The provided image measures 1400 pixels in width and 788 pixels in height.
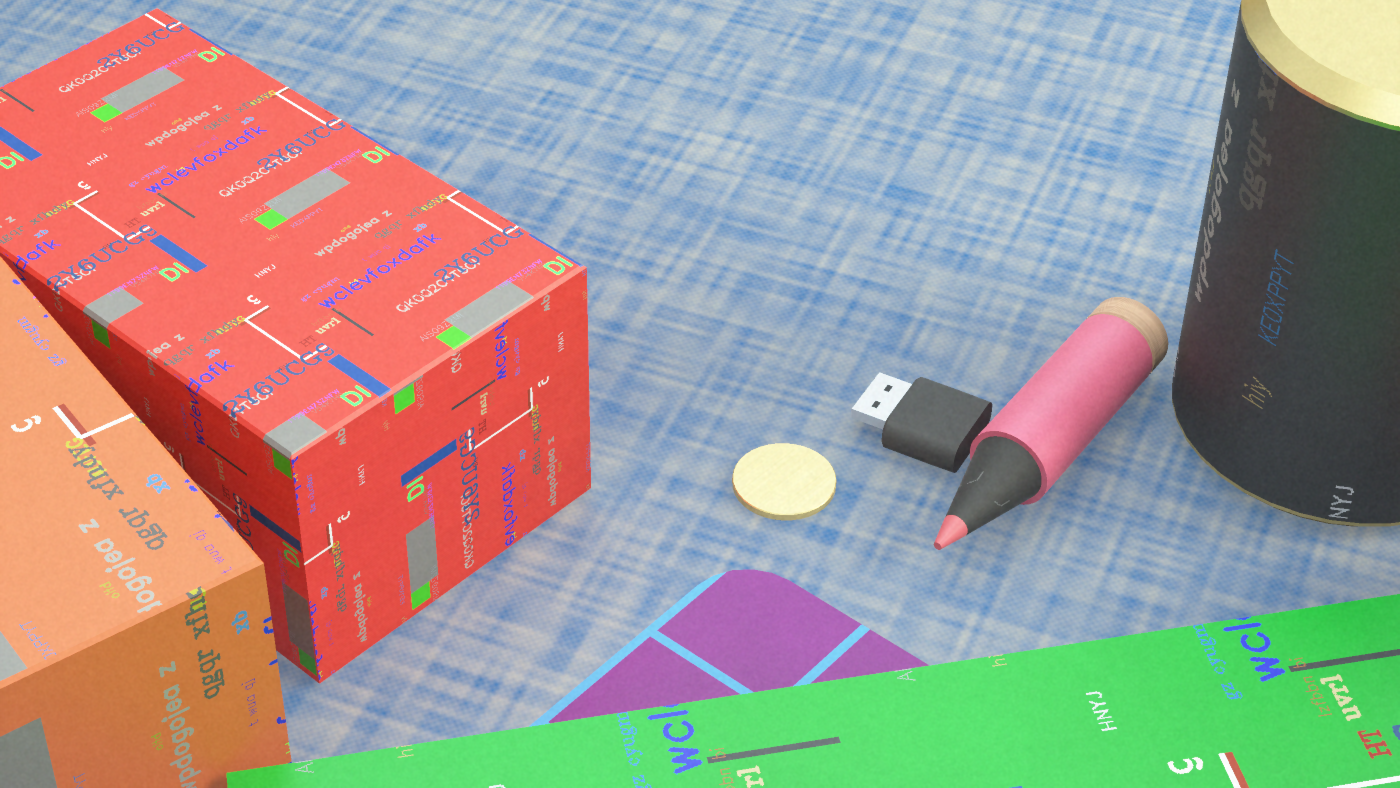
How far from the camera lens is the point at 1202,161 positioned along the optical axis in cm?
64.9

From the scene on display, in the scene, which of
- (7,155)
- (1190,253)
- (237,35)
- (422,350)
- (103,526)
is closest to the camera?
(103,526)

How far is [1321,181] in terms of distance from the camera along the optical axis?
496 millimetres

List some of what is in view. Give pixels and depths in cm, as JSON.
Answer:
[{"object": "box", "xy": [299, 324], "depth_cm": 50.0}, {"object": "plug", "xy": [923, 419], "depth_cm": 56.3}]

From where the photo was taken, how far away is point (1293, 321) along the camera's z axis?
1.703ft

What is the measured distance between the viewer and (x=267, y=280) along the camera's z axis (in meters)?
0.510

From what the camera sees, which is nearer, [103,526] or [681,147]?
[103,526]

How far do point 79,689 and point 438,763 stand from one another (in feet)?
0.226

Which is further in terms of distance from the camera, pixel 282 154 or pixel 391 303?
pixel 282 154

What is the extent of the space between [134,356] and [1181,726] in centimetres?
21.1

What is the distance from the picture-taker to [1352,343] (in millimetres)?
515

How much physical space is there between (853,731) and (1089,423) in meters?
0.115

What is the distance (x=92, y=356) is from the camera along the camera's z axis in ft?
1.675

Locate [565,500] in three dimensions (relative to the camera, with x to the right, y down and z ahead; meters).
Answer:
(-0.029, 0.023, 0.551)

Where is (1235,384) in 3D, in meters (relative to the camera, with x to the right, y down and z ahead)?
(0.112, -0.002, 0.540)

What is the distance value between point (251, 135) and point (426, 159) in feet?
0.338

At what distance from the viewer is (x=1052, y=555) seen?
1.784 ft

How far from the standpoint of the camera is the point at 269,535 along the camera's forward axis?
49.5 centimetres
